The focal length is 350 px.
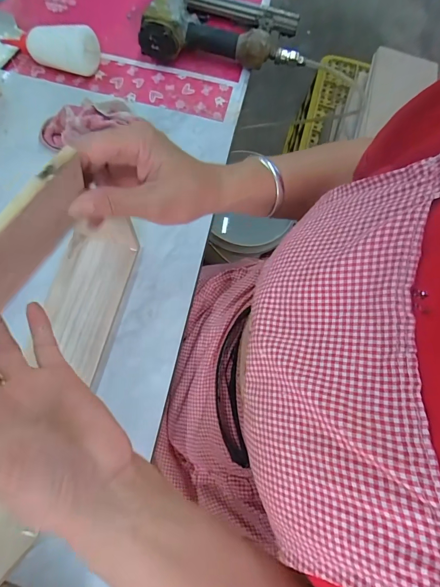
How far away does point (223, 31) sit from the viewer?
50.7 cm

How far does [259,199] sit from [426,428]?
204mm

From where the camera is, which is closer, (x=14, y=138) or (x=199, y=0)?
(x=14, y=138)

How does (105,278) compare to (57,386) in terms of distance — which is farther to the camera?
(105,278)

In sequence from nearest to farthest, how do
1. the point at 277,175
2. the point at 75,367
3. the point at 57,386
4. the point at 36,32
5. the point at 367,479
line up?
the point at 367,479
the point at 57,386
the point at 277,175
the point at 75,367
the point at 36,32

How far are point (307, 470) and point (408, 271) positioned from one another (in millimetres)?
126

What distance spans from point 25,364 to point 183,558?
0.523ft

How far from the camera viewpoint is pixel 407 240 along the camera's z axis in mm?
205

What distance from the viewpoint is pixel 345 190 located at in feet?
0.881

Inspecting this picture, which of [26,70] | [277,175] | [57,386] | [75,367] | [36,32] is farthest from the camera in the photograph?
[26,70]

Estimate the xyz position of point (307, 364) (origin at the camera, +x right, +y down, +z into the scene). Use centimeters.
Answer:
(5.4, 4.3, 22.7)

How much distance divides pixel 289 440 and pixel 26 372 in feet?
0.599

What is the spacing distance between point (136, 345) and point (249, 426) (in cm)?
20.9

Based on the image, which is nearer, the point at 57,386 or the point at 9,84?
the point at 57,386

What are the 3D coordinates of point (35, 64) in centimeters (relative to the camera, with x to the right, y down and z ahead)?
(-30.1, -37.2, 51.0)

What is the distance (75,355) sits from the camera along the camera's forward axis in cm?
40.6

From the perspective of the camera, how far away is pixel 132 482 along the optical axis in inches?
8.62

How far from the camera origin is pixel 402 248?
0.207 metres

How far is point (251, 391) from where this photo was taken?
26.1 cm

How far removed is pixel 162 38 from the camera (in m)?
0.478

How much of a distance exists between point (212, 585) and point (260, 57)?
0.609 m

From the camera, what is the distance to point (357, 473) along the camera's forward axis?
0.619ft

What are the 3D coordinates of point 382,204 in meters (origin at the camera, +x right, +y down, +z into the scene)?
(0.104, -0.059, 0.228)
